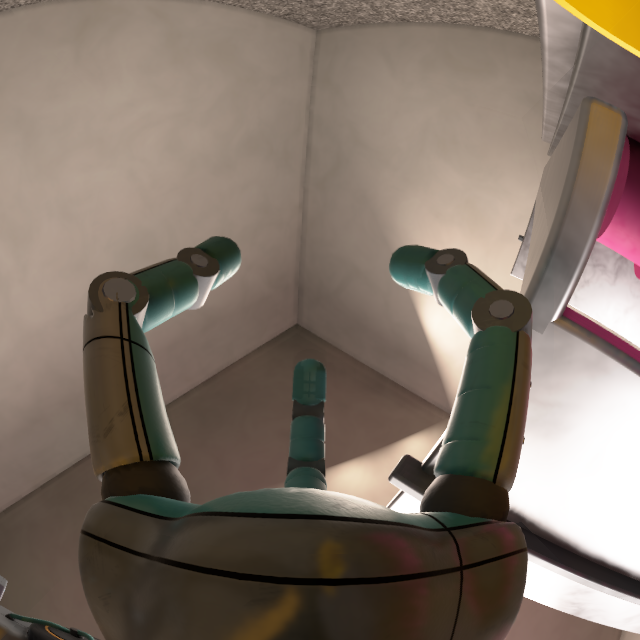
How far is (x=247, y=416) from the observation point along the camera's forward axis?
2341 millimetres

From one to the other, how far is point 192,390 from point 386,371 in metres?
1.829

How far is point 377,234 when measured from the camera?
7.336 feet

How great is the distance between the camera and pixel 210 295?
7.353 feet

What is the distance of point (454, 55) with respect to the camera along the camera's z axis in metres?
1.205

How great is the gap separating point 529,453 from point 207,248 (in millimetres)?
228

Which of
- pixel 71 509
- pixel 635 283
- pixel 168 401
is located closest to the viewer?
pixel 635 283

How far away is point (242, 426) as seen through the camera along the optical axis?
2257 mm

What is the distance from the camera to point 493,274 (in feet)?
5.765

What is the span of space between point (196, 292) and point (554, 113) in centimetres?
53.7

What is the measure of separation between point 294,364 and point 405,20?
3.059 metres

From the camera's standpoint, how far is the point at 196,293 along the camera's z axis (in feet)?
0.302

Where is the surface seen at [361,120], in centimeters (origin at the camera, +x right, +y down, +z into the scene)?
(30.7, -147.5, 185.2)

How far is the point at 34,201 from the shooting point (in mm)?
932

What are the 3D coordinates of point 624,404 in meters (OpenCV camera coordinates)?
(0.172, 0.048, 0.101)

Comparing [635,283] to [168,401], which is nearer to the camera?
[635,283]

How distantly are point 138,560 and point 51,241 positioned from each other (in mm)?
1843

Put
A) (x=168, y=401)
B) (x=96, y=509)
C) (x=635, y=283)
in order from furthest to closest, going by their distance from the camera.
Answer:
(x=168, y=401)
(x=635, y=283)
(x=96, y=509)

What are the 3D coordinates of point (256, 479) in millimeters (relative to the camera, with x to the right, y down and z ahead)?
(-456, 1145, 1901)

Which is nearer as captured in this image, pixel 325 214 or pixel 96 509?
pixel 96 509

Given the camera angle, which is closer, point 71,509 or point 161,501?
point 161,501

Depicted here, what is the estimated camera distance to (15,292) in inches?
39.88

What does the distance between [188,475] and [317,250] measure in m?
2.203
